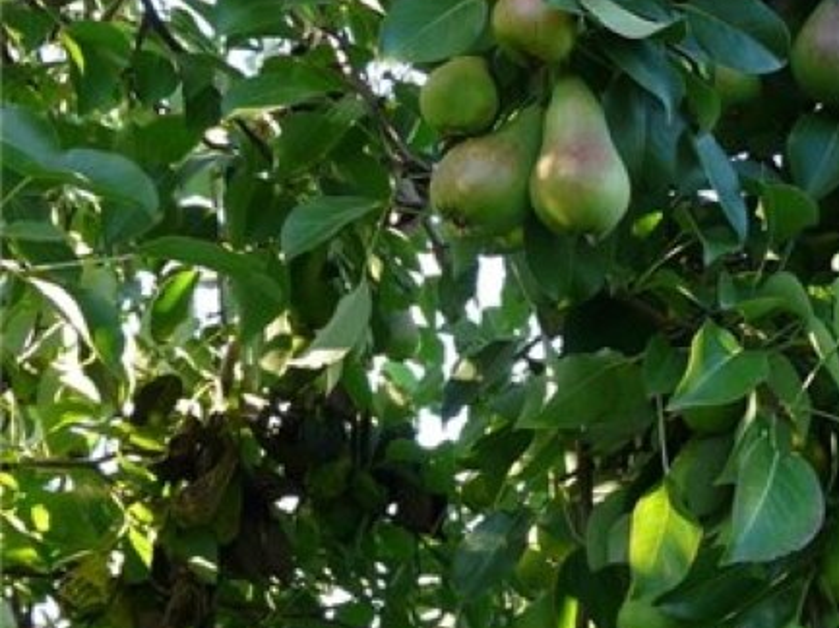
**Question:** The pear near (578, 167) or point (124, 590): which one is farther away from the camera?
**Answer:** point (124, 590)

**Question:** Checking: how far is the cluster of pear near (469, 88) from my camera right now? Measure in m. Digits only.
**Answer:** 1.83

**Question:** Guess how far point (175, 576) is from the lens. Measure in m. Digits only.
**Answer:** 2.56

